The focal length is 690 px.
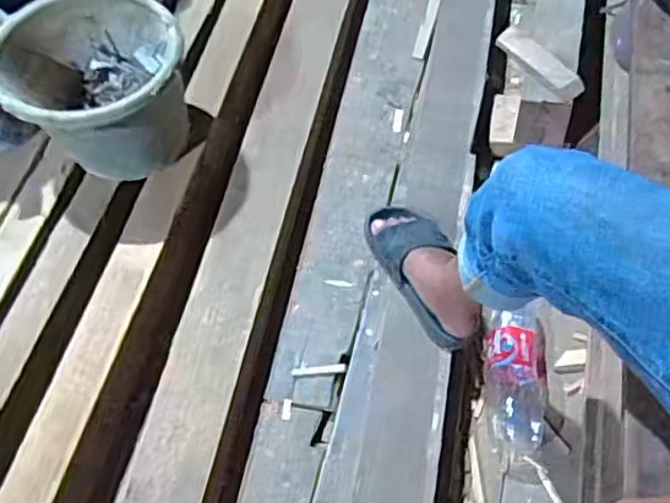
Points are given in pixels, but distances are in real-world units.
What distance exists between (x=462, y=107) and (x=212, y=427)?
762mm

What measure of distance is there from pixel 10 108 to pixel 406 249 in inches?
23.38

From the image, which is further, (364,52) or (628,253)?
(364,52)

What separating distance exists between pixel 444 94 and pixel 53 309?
2.665ft

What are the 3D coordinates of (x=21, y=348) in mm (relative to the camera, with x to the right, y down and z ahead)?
(-452, 150, 1128)

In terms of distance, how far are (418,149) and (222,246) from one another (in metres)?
0.421

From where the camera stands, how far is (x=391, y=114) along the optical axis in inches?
56.47

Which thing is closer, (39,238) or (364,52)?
(39,238)

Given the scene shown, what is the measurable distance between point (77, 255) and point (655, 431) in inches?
38.38

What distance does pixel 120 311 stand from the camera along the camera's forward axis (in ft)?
3.822

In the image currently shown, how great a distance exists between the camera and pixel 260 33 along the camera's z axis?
57.71 inches

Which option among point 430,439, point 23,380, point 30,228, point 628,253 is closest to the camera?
point 628,253

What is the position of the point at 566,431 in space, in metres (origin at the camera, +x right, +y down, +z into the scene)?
(0.360, 0.282, 1.008)

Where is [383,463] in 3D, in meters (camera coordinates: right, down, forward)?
(0.072, 0.306, 0.973)

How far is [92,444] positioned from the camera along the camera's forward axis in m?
1.076

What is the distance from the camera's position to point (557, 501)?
96.1 cm

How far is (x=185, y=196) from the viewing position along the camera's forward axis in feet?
4.236

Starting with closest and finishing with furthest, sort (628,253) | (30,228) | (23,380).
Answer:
(628,253) → (23,380) → (30,228)

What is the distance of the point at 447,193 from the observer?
1.192 m

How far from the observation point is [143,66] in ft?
4.206

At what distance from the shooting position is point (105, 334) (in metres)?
1.144

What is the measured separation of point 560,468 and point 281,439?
1.453 ft

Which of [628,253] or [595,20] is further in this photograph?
[595,20]
